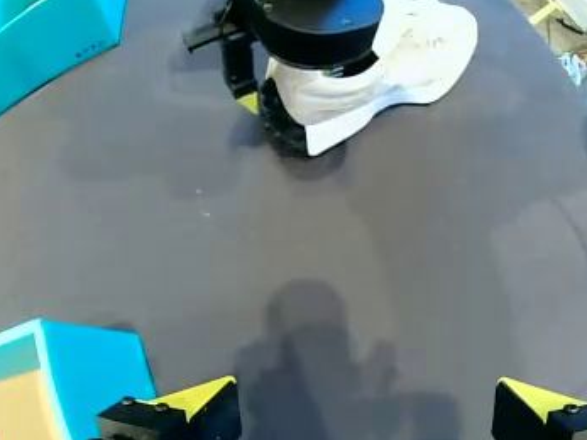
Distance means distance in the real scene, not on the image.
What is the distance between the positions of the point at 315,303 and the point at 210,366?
0.113m

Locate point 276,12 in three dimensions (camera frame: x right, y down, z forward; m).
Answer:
(-0.014, -0.105, 0.161)

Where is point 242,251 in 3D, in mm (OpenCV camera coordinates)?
(-48, 29, 333)

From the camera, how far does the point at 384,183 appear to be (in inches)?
13.67

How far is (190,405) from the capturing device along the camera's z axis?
0.084 m

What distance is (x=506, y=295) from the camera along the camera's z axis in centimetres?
30.1

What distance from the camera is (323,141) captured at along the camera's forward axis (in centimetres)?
34.7

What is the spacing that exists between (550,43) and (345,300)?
203.4cm

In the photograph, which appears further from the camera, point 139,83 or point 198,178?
point 139,83

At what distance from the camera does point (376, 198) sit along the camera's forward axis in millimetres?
342

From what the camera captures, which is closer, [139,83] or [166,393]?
[166,393]

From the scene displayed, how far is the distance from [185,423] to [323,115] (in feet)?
0.953

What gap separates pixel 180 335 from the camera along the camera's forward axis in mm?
311

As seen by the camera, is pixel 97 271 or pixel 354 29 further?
pixel 97 271

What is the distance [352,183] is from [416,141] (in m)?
0.089

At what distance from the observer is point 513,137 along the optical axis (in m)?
0.360

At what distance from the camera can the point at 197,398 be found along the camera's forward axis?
89mm

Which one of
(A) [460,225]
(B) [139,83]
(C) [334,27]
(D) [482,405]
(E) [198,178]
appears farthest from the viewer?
(B) [139,83]

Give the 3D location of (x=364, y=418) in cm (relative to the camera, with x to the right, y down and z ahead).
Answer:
(5.6, 17.4, 27.5)

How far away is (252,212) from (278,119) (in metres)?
0.091

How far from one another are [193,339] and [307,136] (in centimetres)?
21.7

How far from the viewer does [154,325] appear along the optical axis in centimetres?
31.5

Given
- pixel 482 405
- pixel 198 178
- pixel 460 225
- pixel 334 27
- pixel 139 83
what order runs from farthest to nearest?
pixel 139 83 > pixel 198 178 > pixel 460 225 > pixel 482 405 > pixel 334 27
